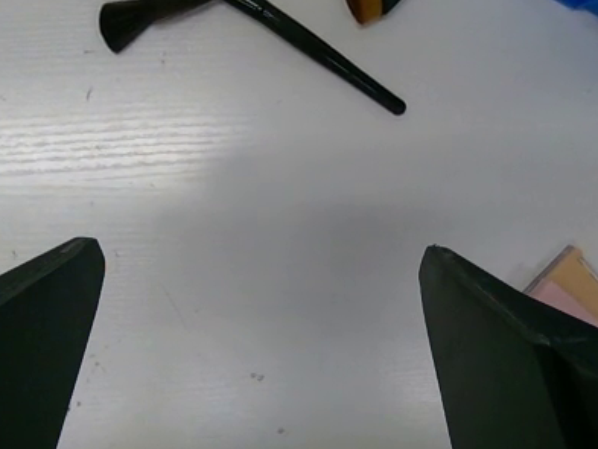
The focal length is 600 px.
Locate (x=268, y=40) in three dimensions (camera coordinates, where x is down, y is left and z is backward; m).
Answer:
(-0.118, 0.020, -0.377)

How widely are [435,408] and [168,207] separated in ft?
0.74

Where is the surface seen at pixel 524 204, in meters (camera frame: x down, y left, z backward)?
(-0.014, -0.153, -0.410)

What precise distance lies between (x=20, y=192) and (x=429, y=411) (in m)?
0.30

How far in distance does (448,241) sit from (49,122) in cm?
26.9

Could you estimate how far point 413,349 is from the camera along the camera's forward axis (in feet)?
1.35

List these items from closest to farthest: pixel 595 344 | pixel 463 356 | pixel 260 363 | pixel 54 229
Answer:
pixel 595 344, pixel 463 356, pixel 54 229, pixel 260 363

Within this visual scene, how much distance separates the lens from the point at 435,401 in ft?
1.37

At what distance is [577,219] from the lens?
41.7 cm

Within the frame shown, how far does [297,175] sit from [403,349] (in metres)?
0.14

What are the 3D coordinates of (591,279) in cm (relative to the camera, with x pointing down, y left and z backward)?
(3.7, -19.9, -41.4)

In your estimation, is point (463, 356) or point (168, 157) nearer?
point (463, 356)

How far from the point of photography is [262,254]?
0.39 metres

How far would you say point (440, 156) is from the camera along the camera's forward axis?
399mm

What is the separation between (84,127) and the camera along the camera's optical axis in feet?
1.21

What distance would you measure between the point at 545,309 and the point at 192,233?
0.30 meters

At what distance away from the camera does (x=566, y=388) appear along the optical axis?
0.07 m

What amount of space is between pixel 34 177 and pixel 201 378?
0.17m

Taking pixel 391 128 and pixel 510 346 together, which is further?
pixel 391 128

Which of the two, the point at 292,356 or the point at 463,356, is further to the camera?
the point at 292,356

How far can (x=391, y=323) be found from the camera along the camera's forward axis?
40.7 centimetres

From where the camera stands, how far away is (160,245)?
0.38 metres

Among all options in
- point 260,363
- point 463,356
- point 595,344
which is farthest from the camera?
point 260,363
